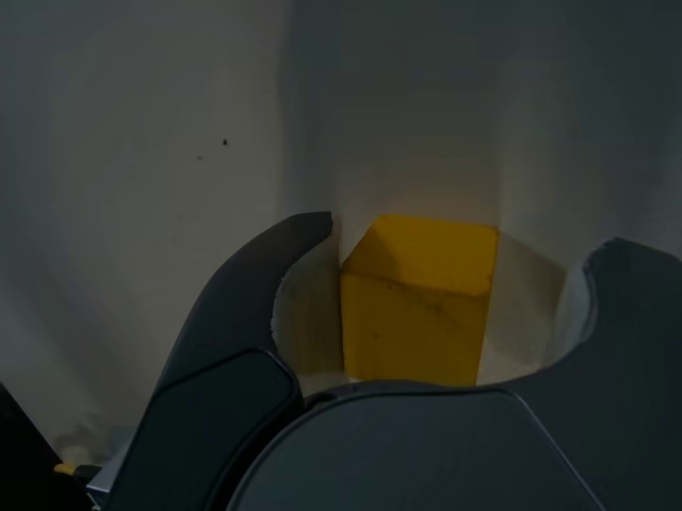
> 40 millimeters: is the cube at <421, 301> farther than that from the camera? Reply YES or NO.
YES
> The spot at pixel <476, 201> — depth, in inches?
5.3 inches
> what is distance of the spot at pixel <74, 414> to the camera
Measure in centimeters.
34.8 centimeters
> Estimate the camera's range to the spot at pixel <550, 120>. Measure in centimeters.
11.5 centimeters
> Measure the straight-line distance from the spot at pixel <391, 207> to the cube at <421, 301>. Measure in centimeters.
4.9 centimeters
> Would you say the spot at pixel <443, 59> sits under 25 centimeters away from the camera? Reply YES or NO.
YES
